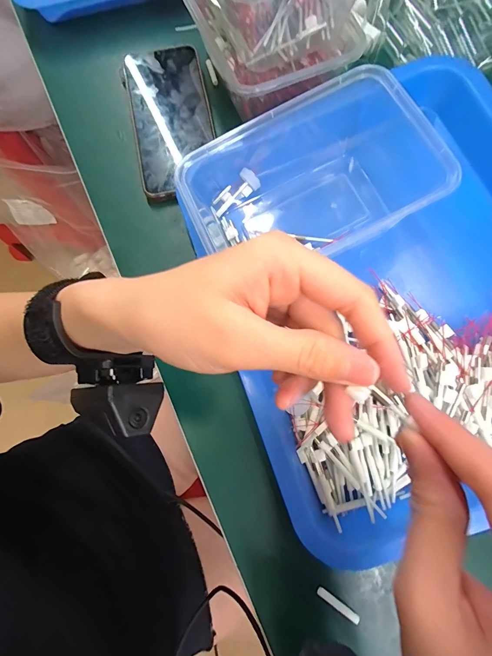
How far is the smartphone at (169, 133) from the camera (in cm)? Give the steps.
Edges: (145, 53), (172, 199)
True size across the line of sight ~ 14.3 cm
Apparent size = sqrt((172 - 145)**2 + (199 - 53)**2) = 148 px
Focal length ~ 320 px
Depth = focal length * true size / apparent size = 320 * 14.3 / 148 = 30.9 cm
